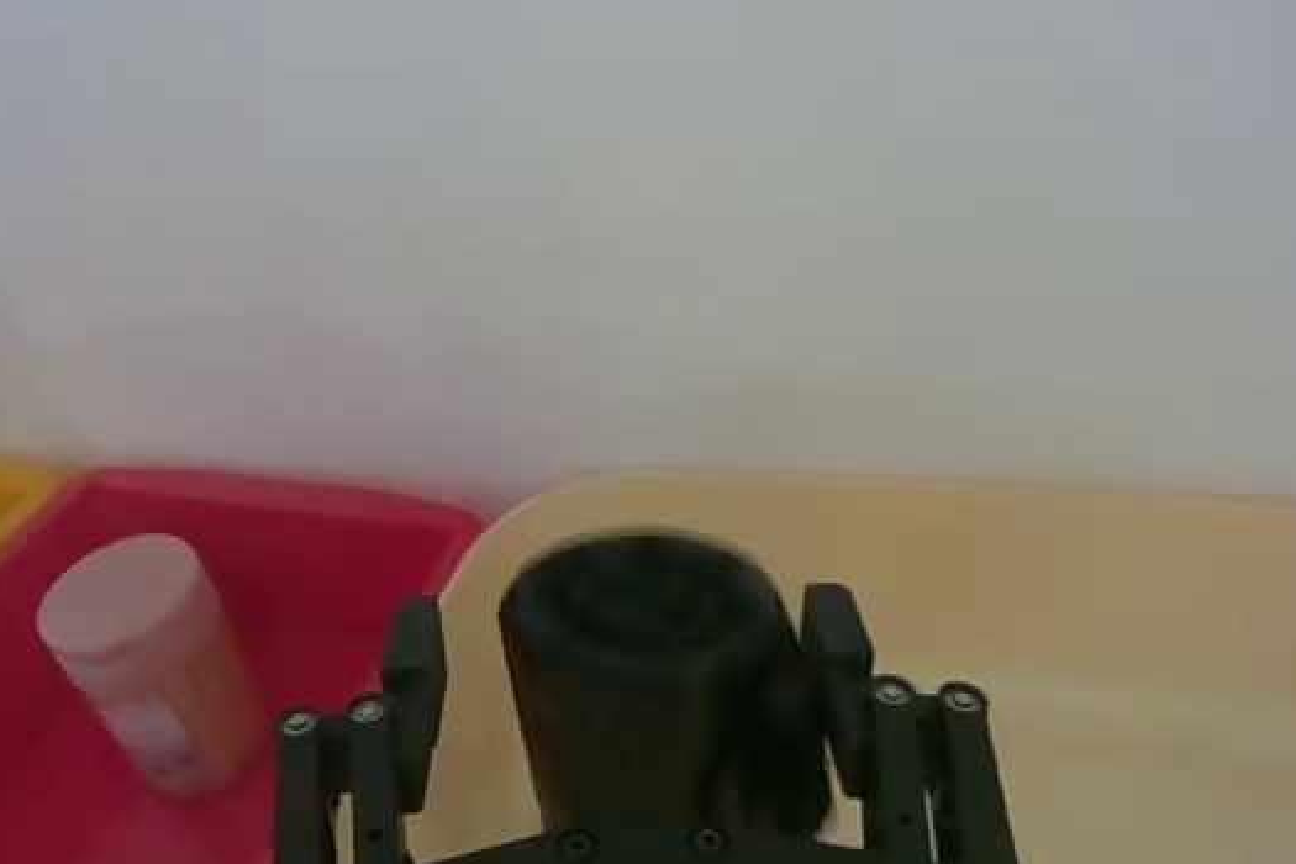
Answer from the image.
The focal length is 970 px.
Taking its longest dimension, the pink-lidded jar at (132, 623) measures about ninety millimetres.
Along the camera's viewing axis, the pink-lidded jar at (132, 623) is two hundred ninety millimetres out.
